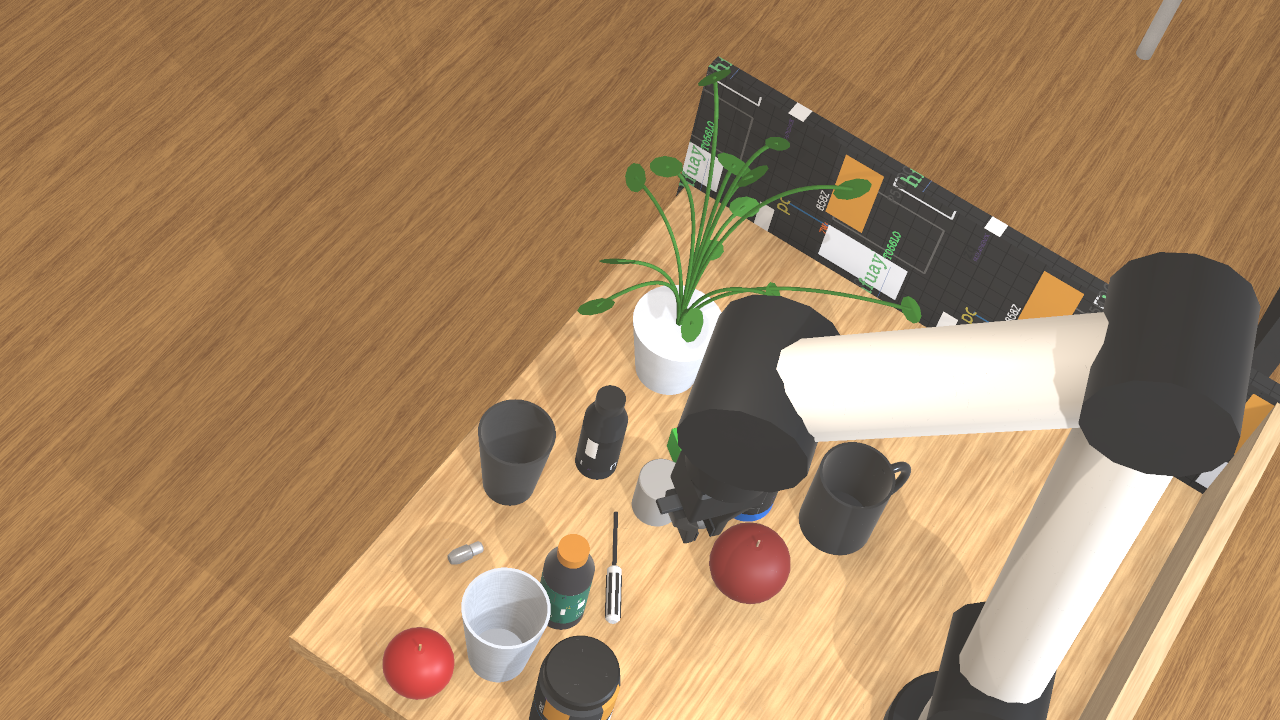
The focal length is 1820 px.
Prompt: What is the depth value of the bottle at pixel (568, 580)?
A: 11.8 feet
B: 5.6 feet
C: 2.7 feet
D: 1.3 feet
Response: B

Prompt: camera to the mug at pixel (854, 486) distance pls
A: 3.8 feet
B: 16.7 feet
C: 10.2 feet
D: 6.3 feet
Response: D

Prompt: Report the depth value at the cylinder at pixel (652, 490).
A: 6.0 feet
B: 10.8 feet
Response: A

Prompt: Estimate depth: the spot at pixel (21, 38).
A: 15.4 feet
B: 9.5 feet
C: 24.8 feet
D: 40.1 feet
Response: B

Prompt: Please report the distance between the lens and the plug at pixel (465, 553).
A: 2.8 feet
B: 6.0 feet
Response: B

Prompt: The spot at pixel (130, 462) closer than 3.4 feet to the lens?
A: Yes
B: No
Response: B

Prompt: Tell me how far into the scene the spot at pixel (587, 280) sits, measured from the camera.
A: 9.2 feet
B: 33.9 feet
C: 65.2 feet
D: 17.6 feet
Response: A

